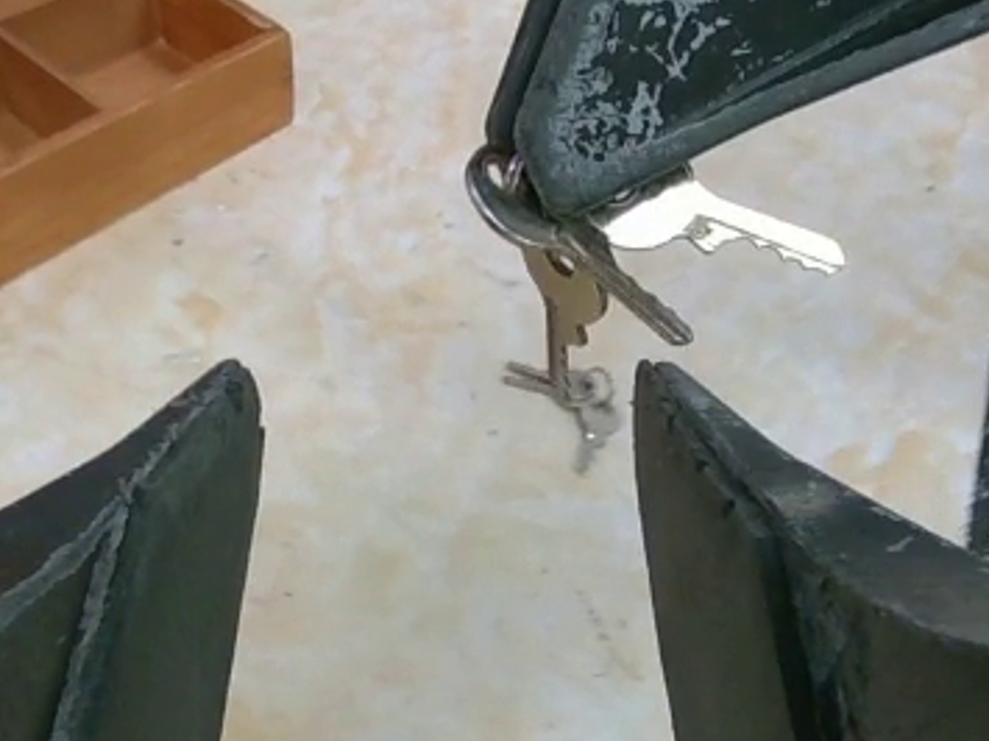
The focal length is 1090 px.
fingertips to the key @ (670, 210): 0.040 meters
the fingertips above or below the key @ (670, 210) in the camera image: below
